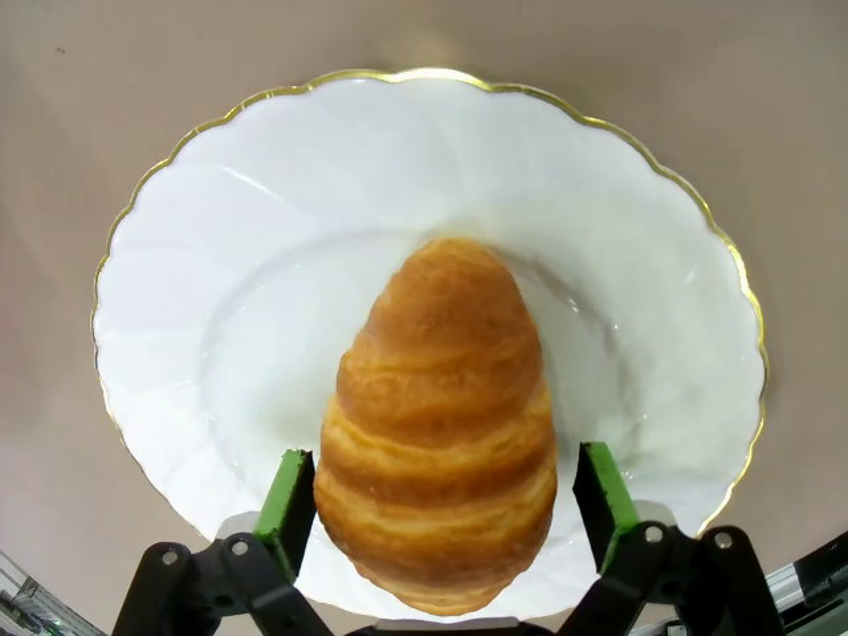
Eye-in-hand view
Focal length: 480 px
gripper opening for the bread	0.057 meters
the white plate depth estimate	0.114 meters
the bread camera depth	0.104 meters
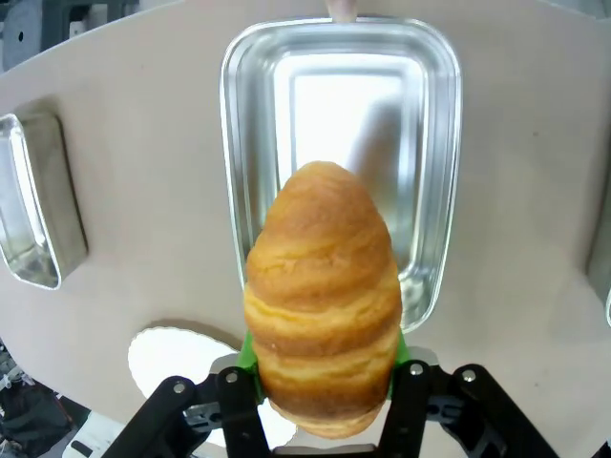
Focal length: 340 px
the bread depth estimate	0.092 meters
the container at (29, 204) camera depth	0.323 meters
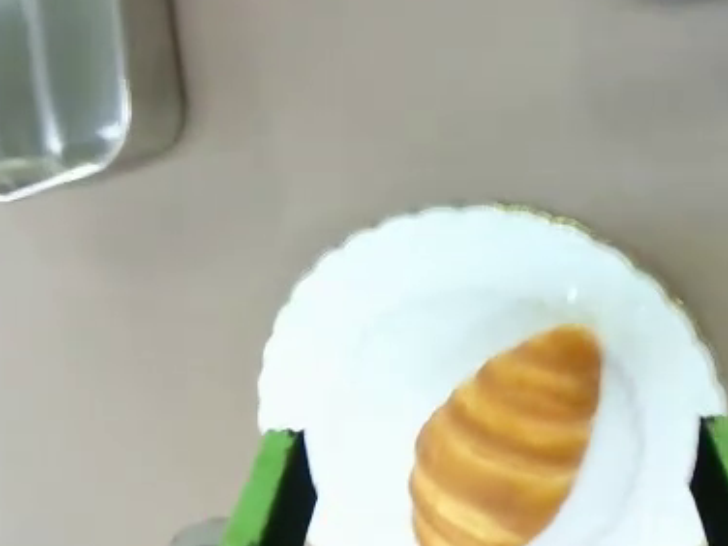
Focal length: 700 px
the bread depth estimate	0.273 meters
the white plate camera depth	0.303 meters
